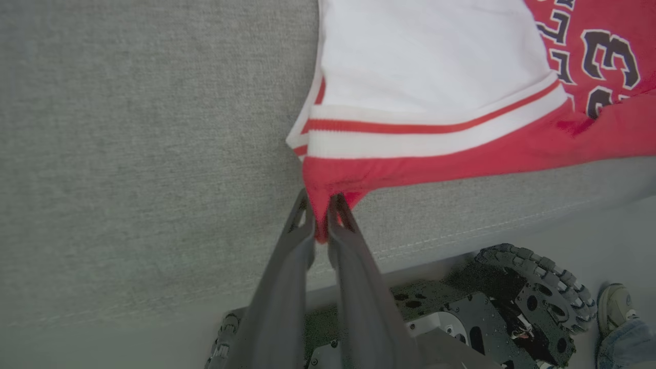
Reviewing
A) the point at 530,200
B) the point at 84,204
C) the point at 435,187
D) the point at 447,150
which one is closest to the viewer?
the point at 84,204

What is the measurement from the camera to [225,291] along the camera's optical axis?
13.6 centimetres

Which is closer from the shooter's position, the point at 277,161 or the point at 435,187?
the point at 277,161

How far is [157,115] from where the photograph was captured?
0.361 feet

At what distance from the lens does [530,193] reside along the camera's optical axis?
0.19 m

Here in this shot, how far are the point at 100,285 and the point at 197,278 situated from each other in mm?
43

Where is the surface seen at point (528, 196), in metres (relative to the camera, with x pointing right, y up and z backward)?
(0.158, -0.015, -0.194)

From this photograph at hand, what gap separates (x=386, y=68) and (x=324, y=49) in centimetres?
3.5

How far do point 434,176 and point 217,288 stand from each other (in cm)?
13.9

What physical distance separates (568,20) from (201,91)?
0.849 ft

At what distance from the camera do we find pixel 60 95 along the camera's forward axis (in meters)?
0.10

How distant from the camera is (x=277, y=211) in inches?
5.23

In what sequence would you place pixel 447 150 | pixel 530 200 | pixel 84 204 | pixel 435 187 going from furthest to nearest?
pixel 530 200, pixel 435 187, pixel 447 150, pixel 84 204

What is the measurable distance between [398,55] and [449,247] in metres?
0.14

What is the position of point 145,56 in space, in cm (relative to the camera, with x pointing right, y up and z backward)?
(-8.1, 5.4, -10.8)

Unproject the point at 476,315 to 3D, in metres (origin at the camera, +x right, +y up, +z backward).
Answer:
(0.254, -0.237, -0.421)

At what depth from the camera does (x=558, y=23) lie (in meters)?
0.17

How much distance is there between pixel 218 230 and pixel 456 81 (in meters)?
0.16

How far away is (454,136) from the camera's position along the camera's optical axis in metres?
0.15

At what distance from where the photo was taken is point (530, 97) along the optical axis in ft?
0.54

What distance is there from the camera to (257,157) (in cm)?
12.3

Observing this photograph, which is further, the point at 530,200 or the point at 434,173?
the point at 530,200
